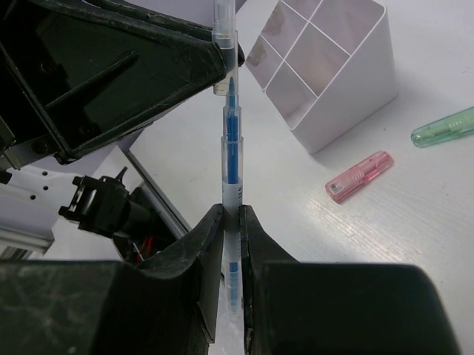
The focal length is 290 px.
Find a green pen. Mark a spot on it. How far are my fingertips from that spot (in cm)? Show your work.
Where the fingertips would meet: at (232, 212), depth ≈ 14.9 cm
Green pen: at (455, 126), depth ≈ 31.5 cm
Forward = object depth - fingertip depth = 31.5 - 14.9 = 16.6 cm
Right of the fingertips ≈ 23.8 cm
Down from the fingertips ≈ -7.3 cm
Straight-line distance = √(forward² + right² + down²) = √(16.6² + 23.8² + (-7.3)²) = 29.9 cm
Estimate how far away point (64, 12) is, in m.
0.110
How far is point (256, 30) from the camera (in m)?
0.624
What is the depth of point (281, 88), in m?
0.417
